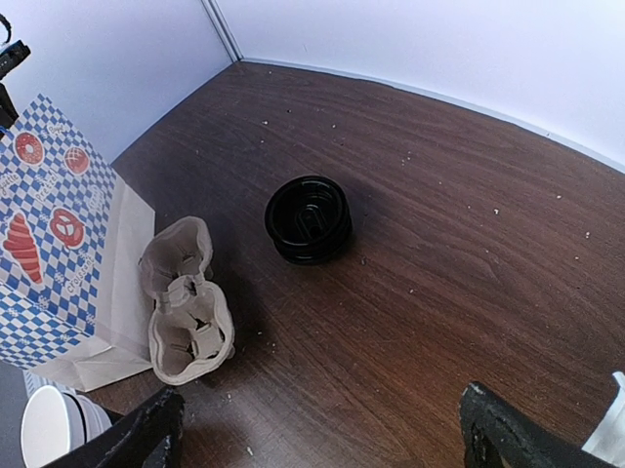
Projected onto the approach axis, the distance from the fingertips to the blue-checked paper bag near (76, 229) comes to 0.22 m.
Measured left/right from the fingertips, the blue-checked paper bag near (76, 229) sits 0.27 m left.
